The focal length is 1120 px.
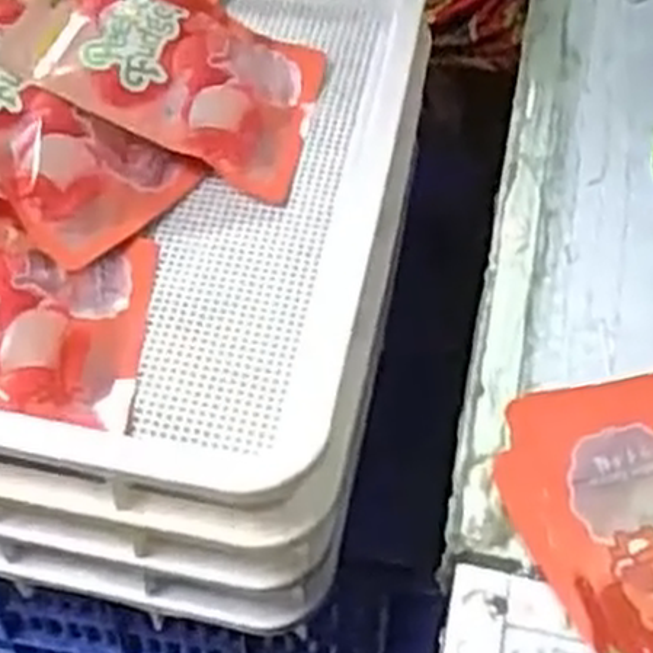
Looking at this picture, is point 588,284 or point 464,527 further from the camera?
point 588,284

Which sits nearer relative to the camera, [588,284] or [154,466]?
[154,466]

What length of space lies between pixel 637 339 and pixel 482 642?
0.21 m

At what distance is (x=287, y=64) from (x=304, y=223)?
14.3 centimetres

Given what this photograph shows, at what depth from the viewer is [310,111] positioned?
2.643 feet

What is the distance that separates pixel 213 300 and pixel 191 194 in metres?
0.09

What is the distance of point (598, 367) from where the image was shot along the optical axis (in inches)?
26.03

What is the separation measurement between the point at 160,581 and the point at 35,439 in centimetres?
15.6

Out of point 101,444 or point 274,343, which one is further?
point 274,343

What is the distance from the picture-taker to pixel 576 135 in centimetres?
75.8

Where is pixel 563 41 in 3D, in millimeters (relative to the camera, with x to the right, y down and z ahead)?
(171, -207, 819)

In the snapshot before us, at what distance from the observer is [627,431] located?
2.005 ft

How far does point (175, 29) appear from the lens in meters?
0.77

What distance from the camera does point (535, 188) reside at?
726 millimetres

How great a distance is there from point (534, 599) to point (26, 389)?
0.30m

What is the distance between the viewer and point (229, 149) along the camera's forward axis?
2.495ft

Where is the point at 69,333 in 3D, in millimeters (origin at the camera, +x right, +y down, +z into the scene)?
(-157, 5, 671)

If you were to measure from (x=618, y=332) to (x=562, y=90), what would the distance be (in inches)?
8.05

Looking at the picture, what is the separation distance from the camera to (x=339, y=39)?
86.3 cm

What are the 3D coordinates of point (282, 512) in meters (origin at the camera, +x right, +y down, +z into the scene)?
(-0.026, 0.104, 0.645)

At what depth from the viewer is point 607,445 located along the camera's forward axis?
606 mm
